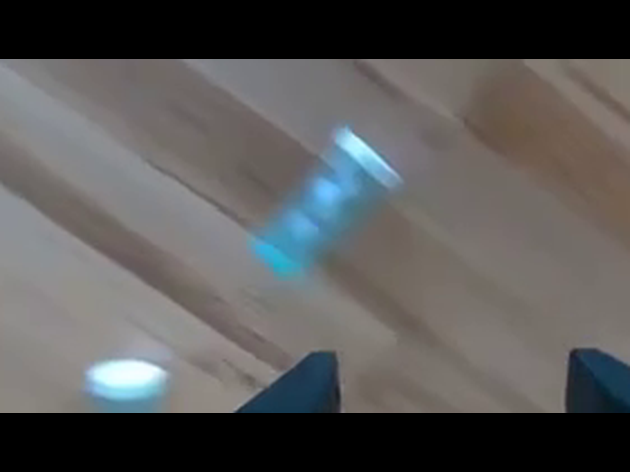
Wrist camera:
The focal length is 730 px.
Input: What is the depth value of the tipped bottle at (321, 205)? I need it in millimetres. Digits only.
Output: 311
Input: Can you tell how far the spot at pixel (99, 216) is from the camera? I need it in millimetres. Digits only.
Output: 319
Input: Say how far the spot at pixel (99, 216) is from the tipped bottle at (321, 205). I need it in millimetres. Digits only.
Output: 94
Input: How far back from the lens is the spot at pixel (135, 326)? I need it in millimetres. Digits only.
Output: 323
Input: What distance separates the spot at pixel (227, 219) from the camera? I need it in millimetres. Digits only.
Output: 315
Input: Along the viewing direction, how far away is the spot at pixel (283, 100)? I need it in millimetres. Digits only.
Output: 308
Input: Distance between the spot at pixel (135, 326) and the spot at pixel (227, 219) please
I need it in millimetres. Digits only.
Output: 62
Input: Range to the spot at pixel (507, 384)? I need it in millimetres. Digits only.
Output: 314
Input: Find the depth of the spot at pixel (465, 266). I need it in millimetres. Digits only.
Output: 310
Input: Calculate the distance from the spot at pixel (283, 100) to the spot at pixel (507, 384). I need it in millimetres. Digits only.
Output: 158
